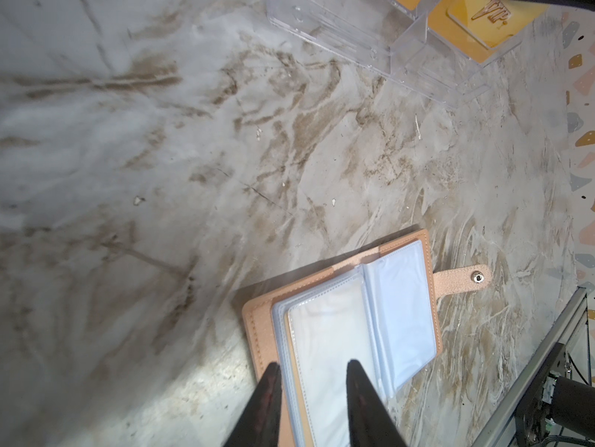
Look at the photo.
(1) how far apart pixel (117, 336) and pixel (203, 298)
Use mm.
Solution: Looks like 33mm.
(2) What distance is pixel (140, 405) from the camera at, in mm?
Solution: Roughly 106mm.
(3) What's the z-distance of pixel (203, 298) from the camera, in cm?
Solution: Roughly 12.0cm from the viewpoint.
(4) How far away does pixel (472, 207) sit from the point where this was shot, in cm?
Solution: Close to 25.5cm.
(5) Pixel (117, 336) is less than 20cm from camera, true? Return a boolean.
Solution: true
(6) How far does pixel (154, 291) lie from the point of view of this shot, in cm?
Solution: Roughly 11.1cm from the viewpoint.
